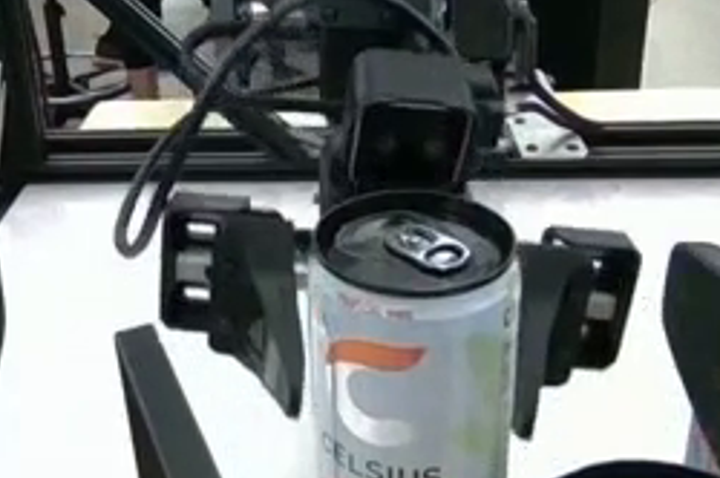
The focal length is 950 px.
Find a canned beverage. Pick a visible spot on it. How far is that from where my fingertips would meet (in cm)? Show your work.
Where the fingertips would meet: pixel (336, 306), depth ≈ 10.9 cm
Canned beverage: pixel (413, 272), depth ≈ 24.1 cm
Ahead = object depth - fingertip depth = 24.1 - 10.9 = 13.2 cm
Right of the fingertips ≈ 3.3 cm
Down from the fingertips ≈ 1.4 cm
Straight-line distance = sqrt(ahead^2 + right^2 + down^2) = sqrt(13.2^2 + 3.3^2 + 1.4^2) = 13.7 cm
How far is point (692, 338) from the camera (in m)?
0.104
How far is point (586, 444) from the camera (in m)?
0.456
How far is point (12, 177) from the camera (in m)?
0.766
